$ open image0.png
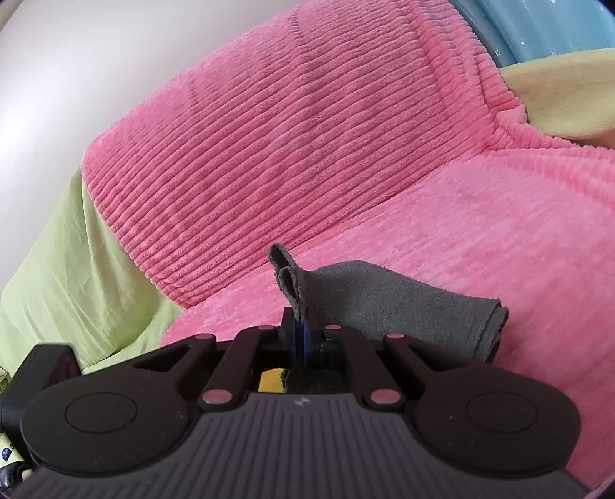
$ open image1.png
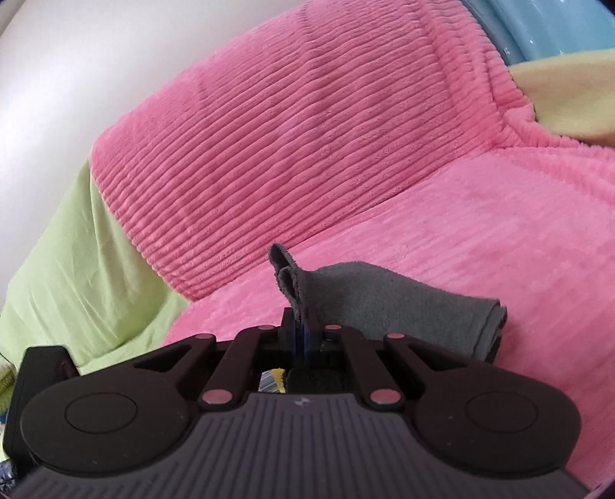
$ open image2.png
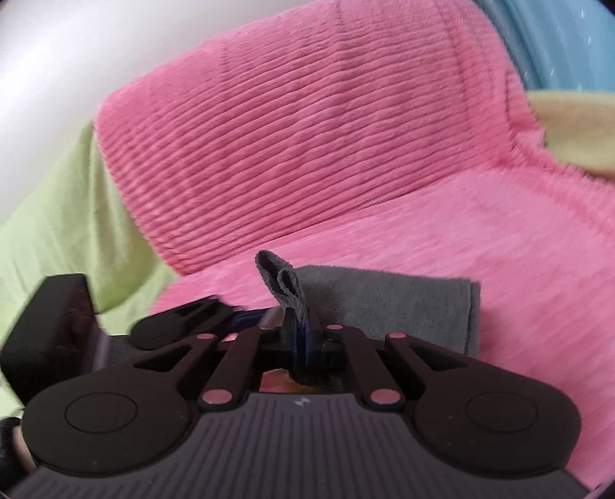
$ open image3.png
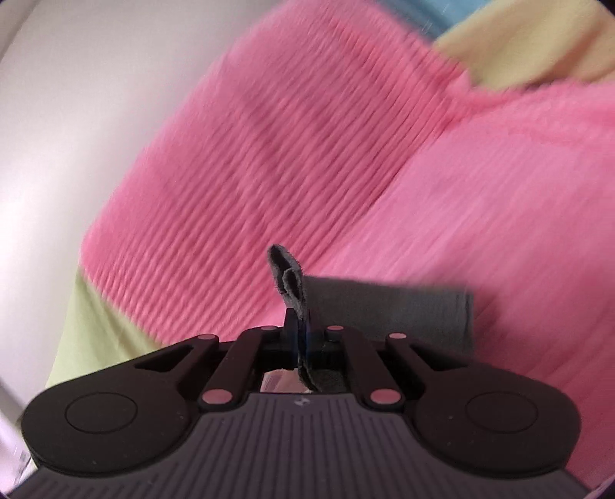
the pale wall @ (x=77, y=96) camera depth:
22.0 inches
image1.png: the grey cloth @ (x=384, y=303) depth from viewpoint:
5.4 inches
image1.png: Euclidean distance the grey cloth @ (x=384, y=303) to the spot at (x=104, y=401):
4.9 inches
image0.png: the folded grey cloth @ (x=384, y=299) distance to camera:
5.4 inches
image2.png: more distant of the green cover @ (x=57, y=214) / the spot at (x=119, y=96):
the green cover @ (x=57, y=214)
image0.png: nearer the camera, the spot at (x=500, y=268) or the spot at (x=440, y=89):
the spot at (x=500, y=268)
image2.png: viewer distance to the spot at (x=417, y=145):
16.8 inches
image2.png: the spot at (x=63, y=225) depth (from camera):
19.9 inches
